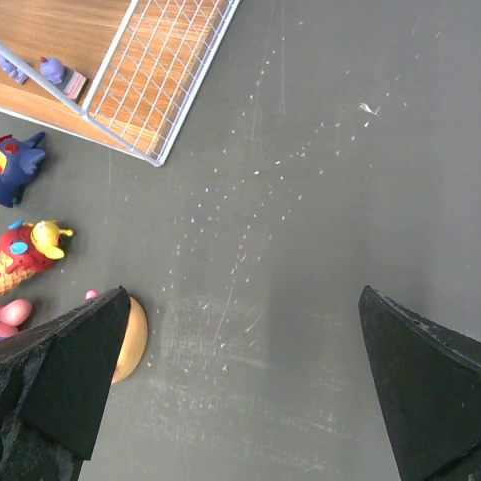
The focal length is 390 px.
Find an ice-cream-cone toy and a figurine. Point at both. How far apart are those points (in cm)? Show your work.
Ice-cream-cone toy: at (27, 250), depth ≈ 28.8 cm
Figurine: at (7, 162), depth ≈ 31.6 cm
Gap in the image plane ≈ 7.8 cm
Depth gap = 31.6 − 28.8 = 2.8 cm
Straight-line distance = √(gap in the image plane² + depth gap²) = √(7.8² + 2.8²) = 8.3 cm
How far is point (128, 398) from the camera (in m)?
0.268
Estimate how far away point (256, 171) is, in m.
0.267
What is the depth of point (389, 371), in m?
0.120
